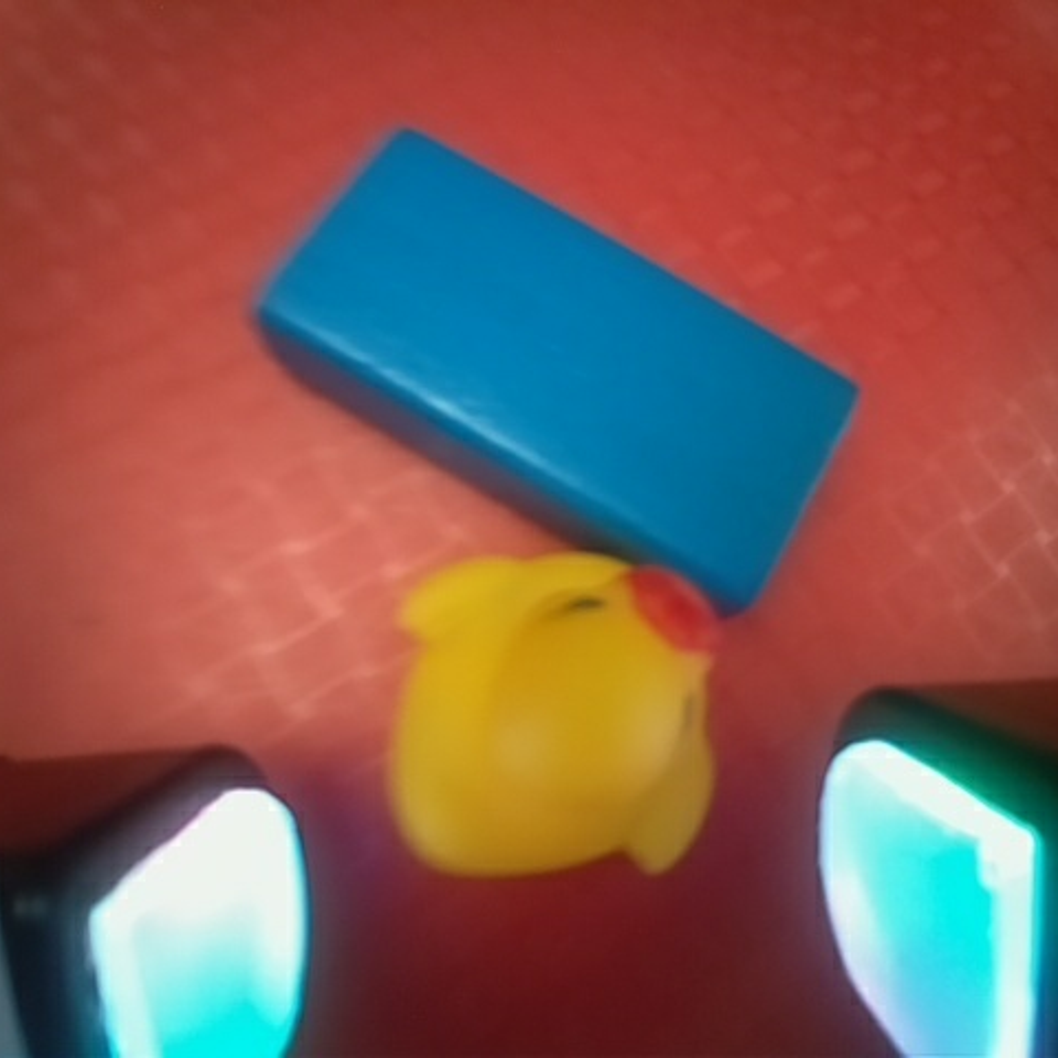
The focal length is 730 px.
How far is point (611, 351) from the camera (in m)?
0.08
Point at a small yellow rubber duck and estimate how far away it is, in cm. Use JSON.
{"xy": [552, 750], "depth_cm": 6.4}
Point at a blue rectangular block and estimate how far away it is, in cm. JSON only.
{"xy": [474, 320], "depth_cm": 7.8}
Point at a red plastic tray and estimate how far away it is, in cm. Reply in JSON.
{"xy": [992, 203], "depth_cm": 10.9}
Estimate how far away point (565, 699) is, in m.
0.07
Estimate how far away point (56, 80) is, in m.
0.10
